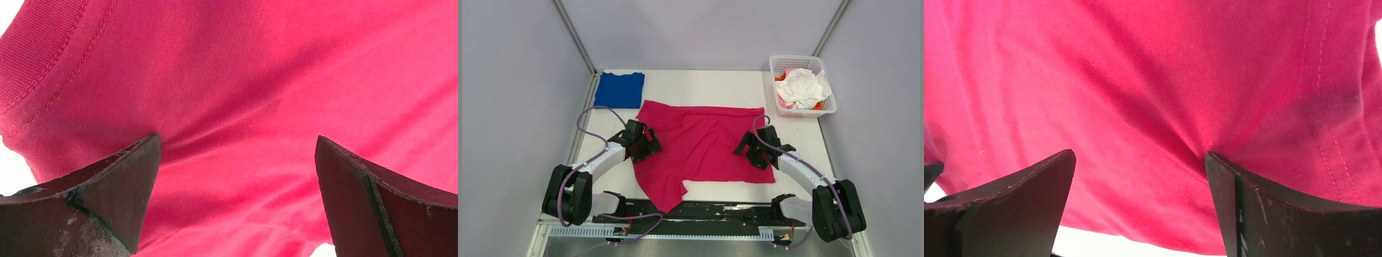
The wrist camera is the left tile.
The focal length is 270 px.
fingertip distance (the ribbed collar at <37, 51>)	100 mm
